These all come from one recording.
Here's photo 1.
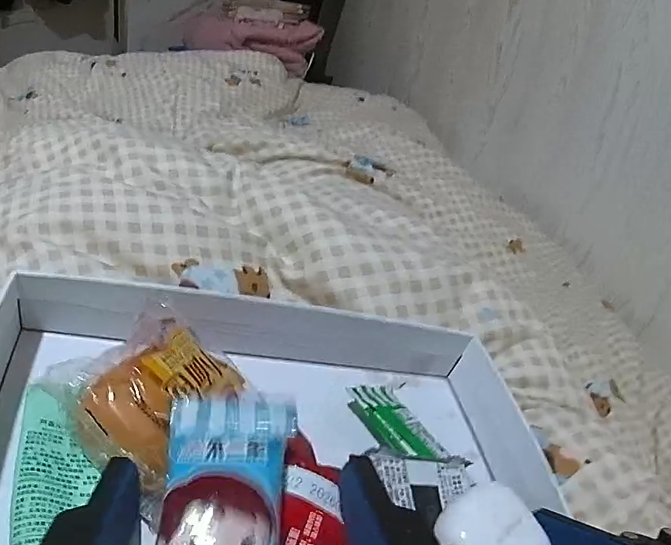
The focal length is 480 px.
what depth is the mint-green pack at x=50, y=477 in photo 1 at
About 5.3 in

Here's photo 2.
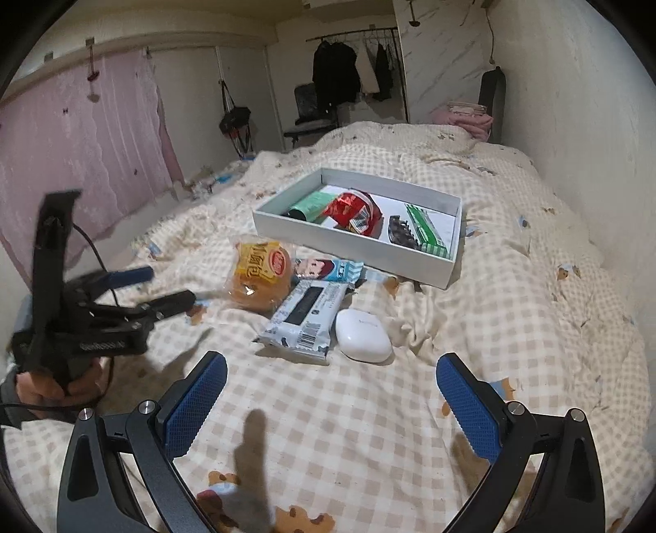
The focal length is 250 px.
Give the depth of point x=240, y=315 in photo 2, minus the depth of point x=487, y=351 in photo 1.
-3.3 in

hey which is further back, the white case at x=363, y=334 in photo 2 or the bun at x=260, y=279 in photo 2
The bun

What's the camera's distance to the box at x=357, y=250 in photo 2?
About 11.2 in

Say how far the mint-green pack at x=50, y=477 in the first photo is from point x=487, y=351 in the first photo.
About 10.2 in

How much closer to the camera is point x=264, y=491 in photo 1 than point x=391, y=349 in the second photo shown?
3.3 in

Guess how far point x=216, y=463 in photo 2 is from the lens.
About 3.9 in

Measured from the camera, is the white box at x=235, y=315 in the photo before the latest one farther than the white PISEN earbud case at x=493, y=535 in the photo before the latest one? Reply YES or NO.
YES

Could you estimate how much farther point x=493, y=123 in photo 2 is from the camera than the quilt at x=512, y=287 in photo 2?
About 36.6 in

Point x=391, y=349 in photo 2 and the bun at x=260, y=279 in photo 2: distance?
About 4.8 in

